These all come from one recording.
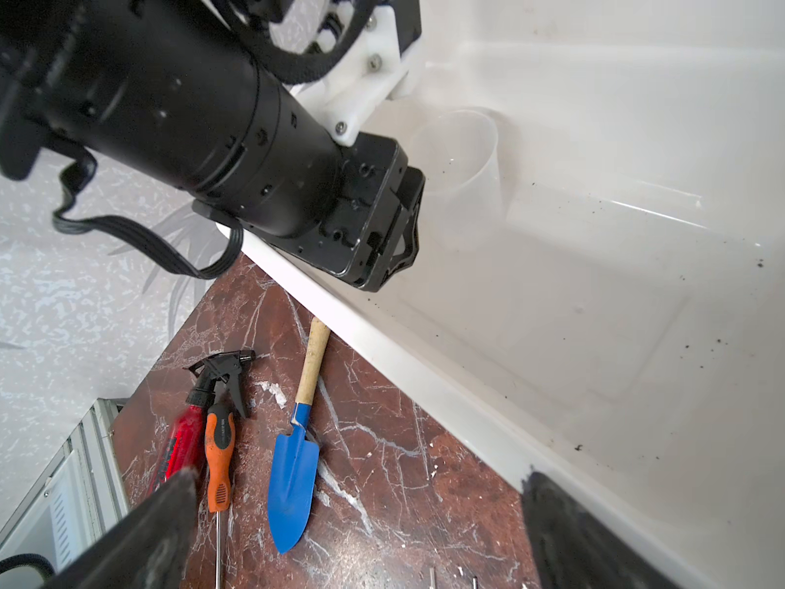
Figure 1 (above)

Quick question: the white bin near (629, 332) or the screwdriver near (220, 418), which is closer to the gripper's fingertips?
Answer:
white bin
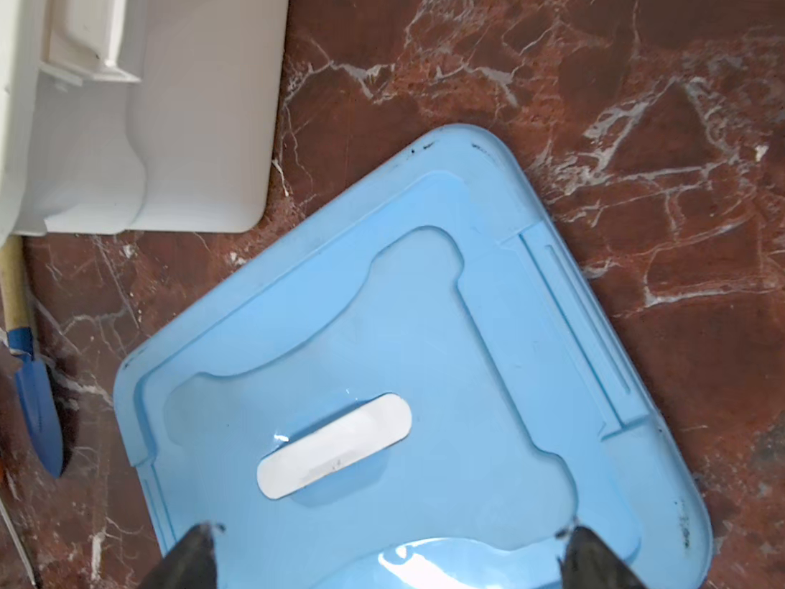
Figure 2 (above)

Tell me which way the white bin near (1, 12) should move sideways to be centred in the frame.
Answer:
right
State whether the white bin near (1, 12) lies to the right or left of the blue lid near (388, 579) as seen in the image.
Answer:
left
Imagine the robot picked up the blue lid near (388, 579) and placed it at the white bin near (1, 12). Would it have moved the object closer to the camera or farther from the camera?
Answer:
closer
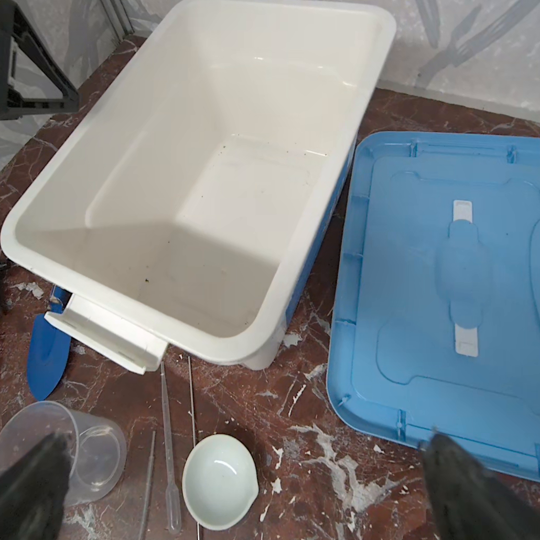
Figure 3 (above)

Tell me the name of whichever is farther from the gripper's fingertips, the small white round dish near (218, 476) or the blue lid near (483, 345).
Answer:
blue lid
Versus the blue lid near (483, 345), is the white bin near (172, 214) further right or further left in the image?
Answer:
left
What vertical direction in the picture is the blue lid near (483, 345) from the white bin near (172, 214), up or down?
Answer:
down
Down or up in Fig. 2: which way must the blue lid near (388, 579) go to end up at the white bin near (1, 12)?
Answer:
up
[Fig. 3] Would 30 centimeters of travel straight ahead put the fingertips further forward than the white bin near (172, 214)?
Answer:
no
